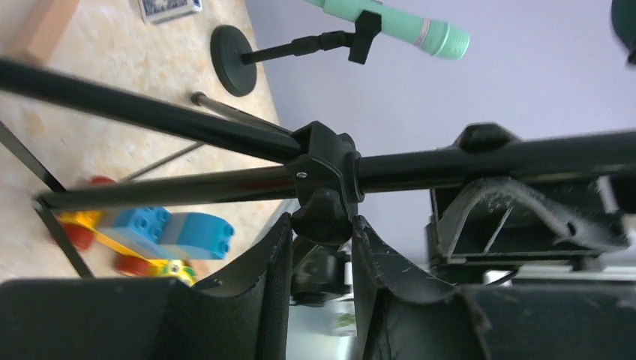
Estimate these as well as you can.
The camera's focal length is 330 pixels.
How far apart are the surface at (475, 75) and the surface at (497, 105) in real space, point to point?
It's about 7.3 cm.
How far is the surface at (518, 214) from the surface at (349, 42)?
Roughly 36.6 cm.
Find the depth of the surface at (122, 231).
The surface at (122, 231) sits about 25.8 cm away.
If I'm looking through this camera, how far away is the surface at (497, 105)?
It's 61.4 cm away.
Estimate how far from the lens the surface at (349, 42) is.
It's 46.4 cm away.
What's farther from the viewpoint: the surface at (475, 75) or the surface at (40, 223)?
The surface at (475, 75) is more distant.
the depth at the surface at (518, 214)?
That's 17.7 cm.
